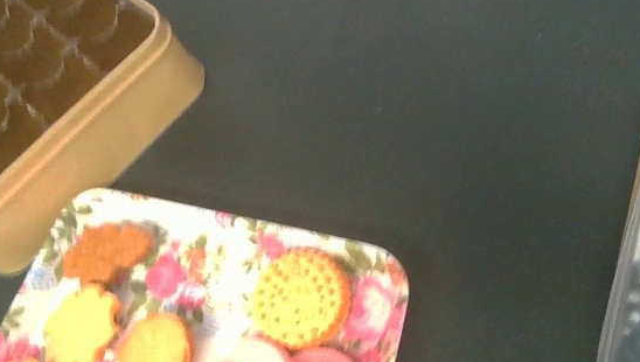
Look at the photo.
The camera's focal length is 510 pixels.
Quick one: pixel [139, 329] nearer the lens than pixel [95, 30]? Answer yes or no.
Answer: Yes.
